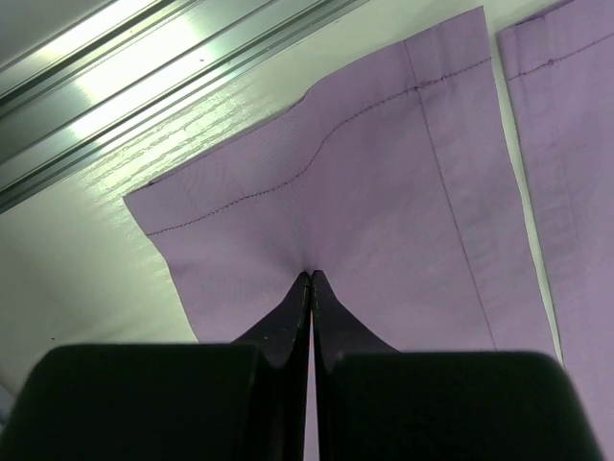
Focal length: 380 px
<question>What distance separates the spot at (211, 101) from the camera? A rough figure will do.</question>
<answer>0.15 m from the camera.</answer>
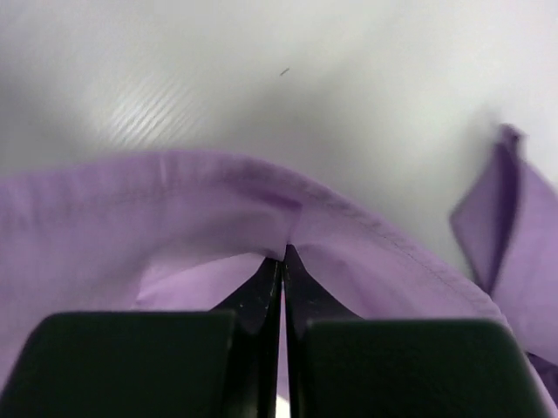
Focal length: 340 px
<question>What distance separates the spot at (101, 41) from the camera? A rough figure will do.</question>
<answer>0.19 m from the camera.</answer>
